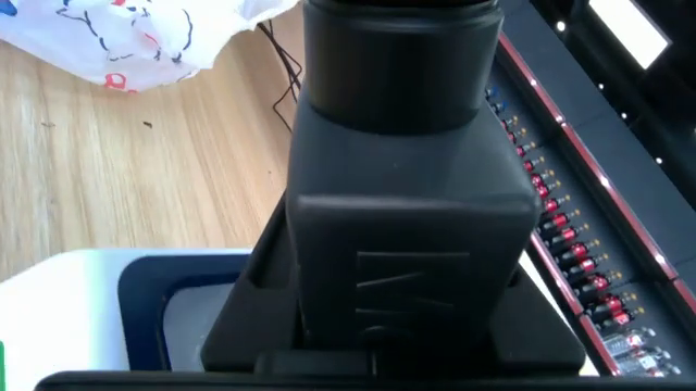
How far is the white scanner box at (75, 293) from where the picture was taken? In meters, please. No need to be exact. 0.08
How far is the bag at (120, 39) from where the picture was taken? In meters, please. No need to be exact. 0.18
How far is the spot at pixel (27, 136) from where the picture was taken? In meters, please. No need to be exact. 0.15
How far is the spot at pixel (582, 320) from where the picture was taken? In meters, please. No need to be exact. 1.43
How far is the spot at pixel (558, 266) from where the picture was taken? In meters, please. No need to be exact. 1.51
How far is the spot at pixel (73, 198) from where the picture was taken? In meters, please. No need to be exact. 0.16
